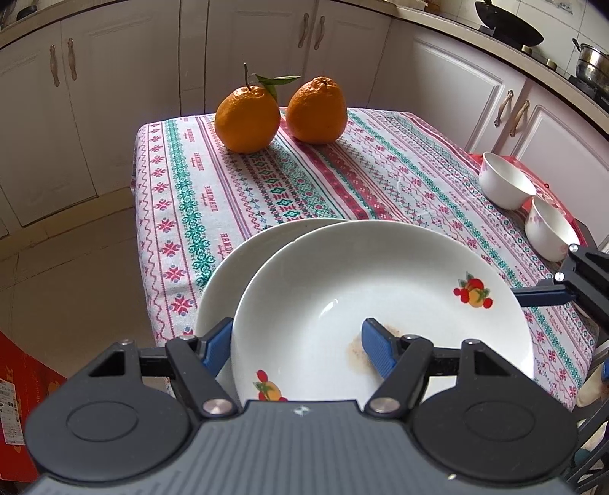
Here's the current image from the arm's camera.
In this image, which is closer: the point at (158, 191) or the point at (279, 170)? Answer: The point at (158, 191) is closer.
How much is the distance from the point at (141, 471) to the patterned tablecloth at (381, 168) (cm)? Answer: 38.4 cm or so.
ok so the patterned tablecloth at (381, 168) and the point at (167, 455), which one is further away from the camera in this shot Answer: the patterned tablecloth at (381, 168)
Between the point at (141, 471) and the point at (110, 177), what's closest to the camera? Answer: The point at (141, 471) is in front.
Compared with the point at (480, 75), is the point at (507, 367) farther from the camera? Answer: no
